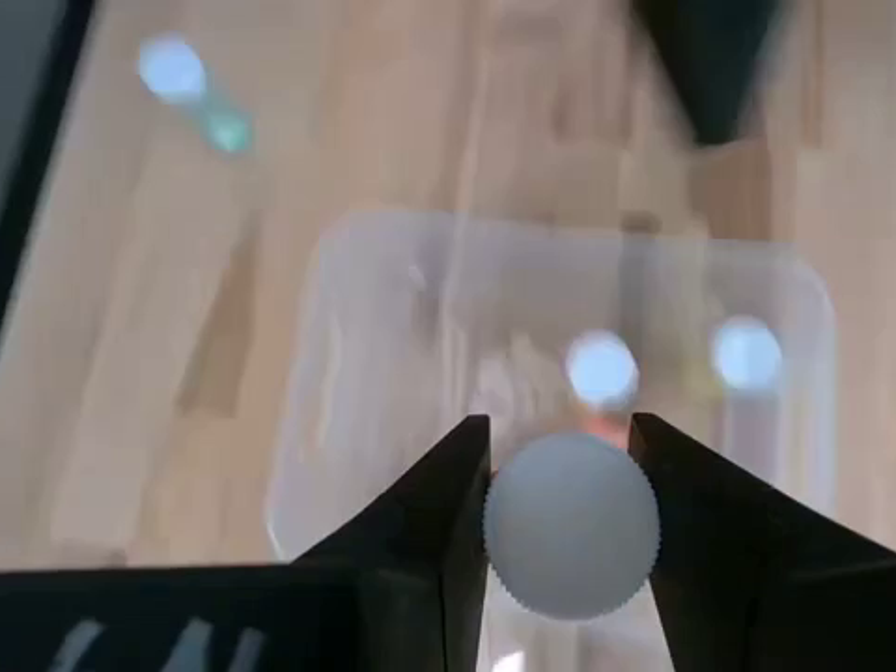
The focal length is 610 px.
Query: Is a finger opening of 6.3cm too small for the white cap at (603, 374)? True or false?
Result: False
Query: In this photo, would you say the white cap at (603, 374) is down or up from the bottle at (172, 71)?
Result: Down
Query: If the camera stays put, does the bottle at (172, 71) need to go right or left to end up horizontally centred?
Result: Right
Query: The white cap at (603, 374) is fixed in place; which horizontal direction should the bottle at (172, 71) be shifted to reach it?
Result: Right
